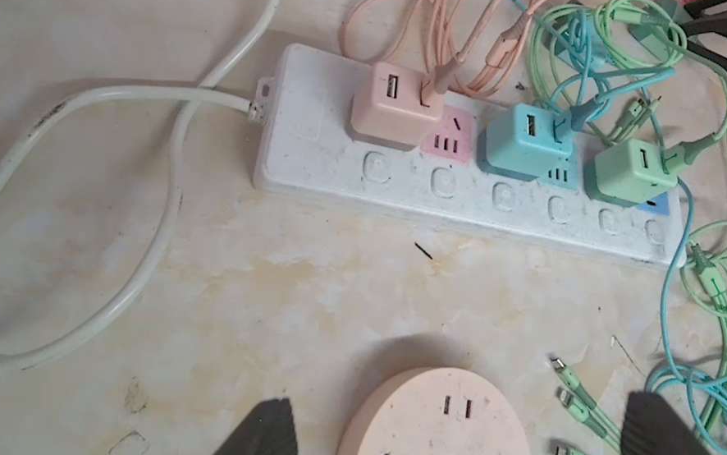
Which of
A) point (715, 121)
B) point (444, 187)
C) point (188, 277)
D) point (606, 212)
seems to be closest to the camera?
point (188, 277)

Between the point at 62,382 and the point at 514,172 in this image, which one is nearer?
the point at 62,382

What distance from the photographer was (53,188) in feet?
0.949

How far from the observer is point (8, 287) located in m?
0.278

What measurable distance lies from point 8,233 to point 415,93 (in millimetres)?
194

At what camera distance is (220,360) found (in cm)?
29.9

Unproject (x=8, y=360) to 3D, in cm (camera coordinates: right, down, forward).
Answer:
(-13.4, 4.4, 25.2)

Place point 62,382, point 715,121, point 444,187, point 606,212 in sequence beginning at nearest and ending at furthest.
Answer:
point 62,382 → point 444,187 → point 606,212 → point 715,121

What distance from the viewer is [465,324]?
1.129ft

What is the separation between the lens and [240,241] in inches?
12.27

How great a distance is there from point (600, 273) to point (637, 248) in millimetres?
34

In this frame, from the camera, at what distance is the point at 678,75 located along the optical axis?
46.3cm

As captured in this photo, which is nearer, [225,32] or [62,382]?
[62,382]

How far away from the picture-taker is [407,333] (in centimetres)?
33.1

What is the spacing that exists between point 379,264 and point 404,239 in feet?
0.072

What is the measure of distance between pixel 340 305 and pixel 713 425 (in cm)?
28.9

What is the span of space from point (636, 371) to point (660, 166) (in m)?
0.139

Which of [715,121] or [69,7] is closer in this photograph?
[69,7]

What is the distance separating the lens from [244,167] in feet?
1.047

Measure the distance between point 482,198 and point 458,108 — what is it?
0.056 meters

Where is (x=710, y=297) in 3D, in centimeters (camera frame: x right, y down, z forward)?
(27.8, 5.3, 41.8)

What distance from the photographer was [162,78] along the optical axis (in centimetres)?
31.4

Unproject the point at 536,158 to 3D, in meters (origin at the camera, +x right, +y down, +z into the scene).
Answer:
(0.100, -0.038, 0.304)
